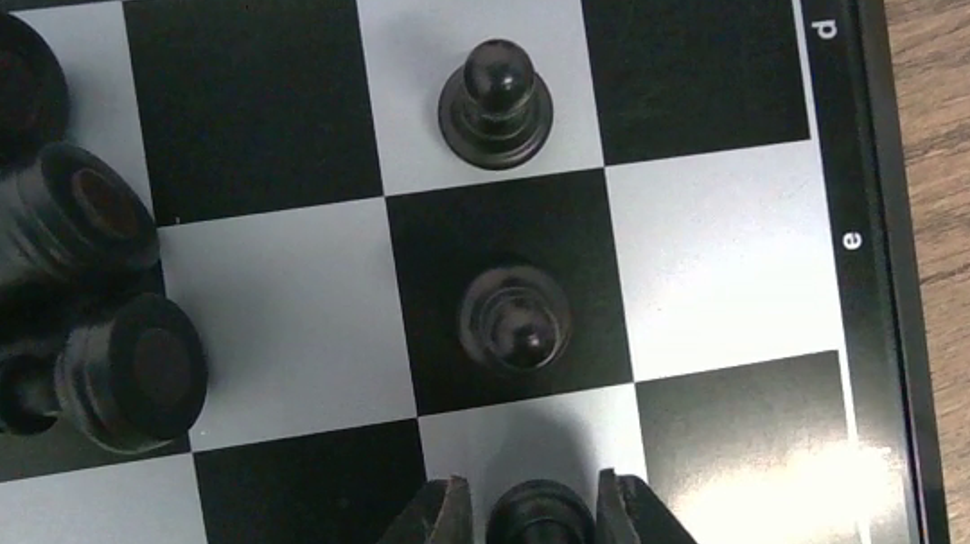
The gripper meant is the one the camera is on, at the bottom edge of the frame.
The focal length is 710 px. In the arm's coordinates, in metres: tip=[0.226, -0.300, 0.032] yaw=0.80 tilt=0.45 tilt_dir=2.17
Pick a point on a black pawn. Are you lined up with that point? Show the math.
Black pawn: pixel (543, 526)
Where the gripper would land: (536, 519)
Gap right in the picture ≈ 0.001 m
Gap up in the picture ≈ 0.000 m
Picture right, in the arm's axes = (cos(yaw), sin(yaw)) = (cos(0.80), sin(0.80)) = (0.697, 0.717)
Picture up, in the arm's axes = (-sin(yaw), cos(yaw)) = (-0.717, 0.697)
Move = gap right × picture right + gap up × picture up = 0.001 × (0.697, 0.717) + 0.000 × (-0.717, 0.697) = (0.001, 0.001) m
Target = tip + move = (0.226, -0.300) + (0.001, 0.001) = (0.227, -0.299) m
Length of the move = √(0.001² + 0.001²) = 0.001 m
Lined up (within 0.02 m)? 0.001 < 0.02, so yes
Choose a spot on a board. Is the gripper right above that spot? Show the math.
Board: pixel (246, 0)
Where the gripper would land: (536, 519)
Gap right in the picture ≈ -0.039 m
Gap up in the picture ≈ 0.072 m
Picture right, in the arm's axes = (cos(yaw), sin(yaw)) = (cos(0.80), sin(0.80)) = (0.697, 0.717)
Picture up, in the arm's axes = (-sin(yaw), cos(yaw)) = (-0.717, 0.697)
Move = gap right × picture right + gap up × picture up = -0.039 × (0.697, 0.717) + 0.072 × (-0.717, 0.697) = (-0.079, 0.022) m
Target = tip + move = (0.226, -0.300) + (-0.079, 0.022) = (0.147, -0.278) m
Length of the move = √((-0.079)² + 0.022²) = 0.082 m
Lined up (within 0.02 m)? 0.082 ≥ 0.02, so no
